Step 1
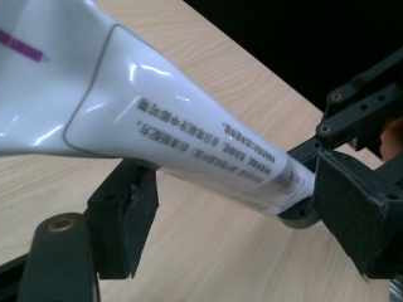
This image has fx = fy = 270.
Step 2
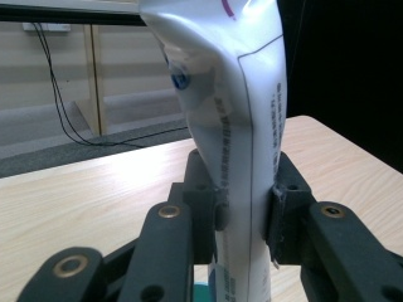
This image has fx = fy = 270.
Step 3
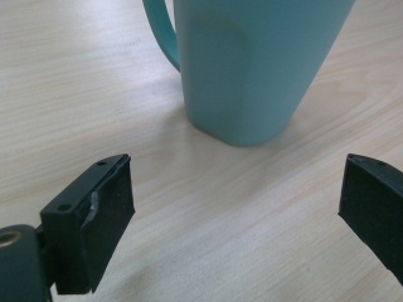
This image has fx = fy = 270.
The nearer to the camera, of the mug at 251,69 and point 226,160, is the mug at 251,69.
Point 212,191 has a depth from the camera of 14.6cm.
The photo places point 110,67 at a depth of 21.1cm.
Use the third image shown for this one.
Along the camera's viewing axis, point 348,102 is 20.5cm out.
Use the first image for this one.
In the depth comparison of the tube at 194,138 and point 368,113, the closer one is the tube at 194,138.
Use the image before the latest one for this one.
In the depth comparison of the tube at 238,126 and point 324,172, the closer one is the tube at 238,126.
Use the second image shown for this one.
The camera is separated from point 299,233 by 8.1cm.
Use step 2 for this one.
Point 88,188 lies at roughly 38.7cm from the camera.
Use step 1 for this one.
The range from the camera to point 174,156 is 8.3cm.
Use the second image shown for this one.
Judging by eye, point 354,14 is 95.9cm from the camera.
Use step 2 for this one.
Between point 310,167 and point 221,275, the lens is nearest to point 221,275.
